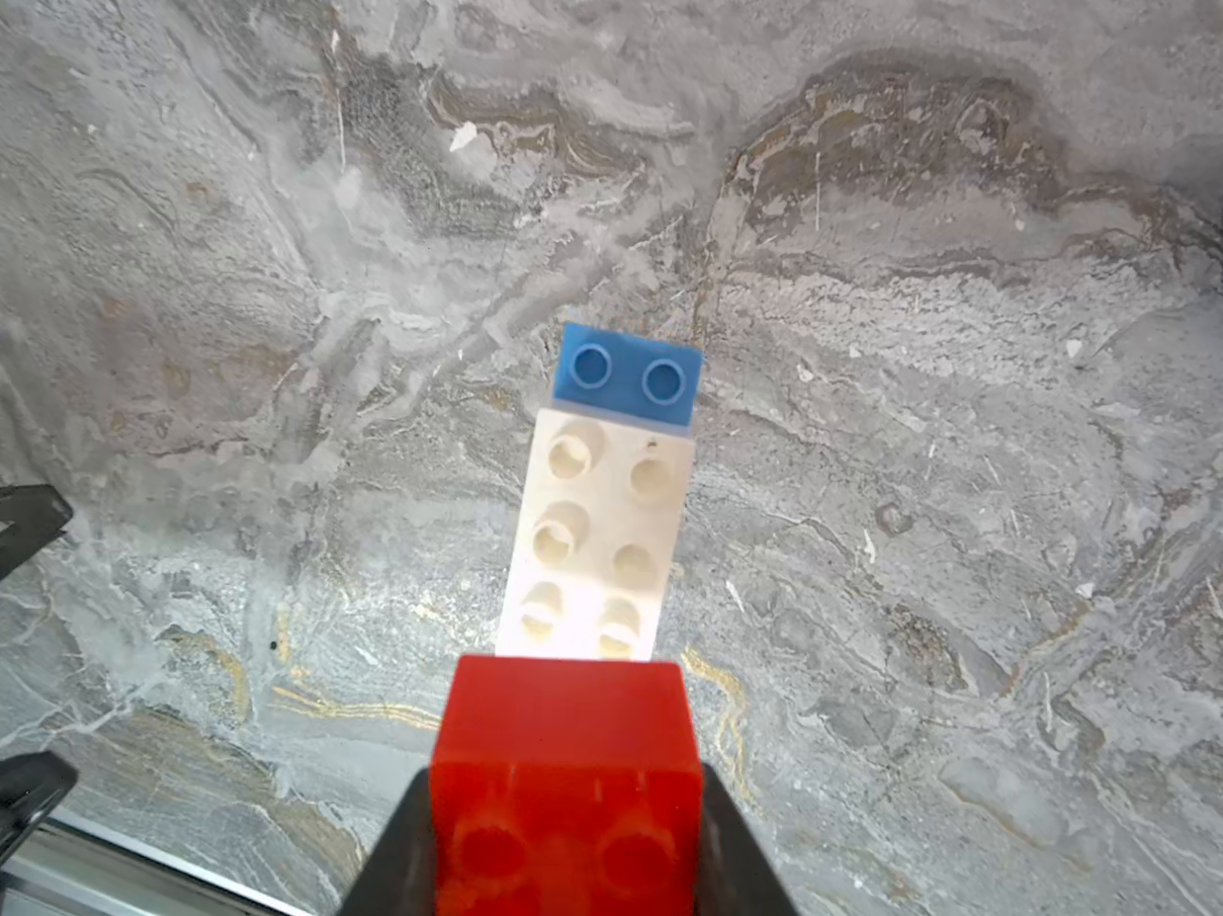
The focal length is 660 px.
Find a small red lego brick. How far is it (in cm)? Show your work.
Location: (563, 772)
Endpoints: (434, 826), (697, 835)
Span in pixels = sqrt((697 - 434)^2 + (835 - 826)^2) = 263 px
Real span ≈ 3.1 cm
Depth = focal length * real span / span in pixels = 660 * 3.1 / 263 = 7.8 cm
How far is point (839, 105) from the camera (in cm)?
24.6
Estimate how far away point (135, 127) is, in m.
0.276
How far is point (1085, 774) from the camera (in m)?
0.265
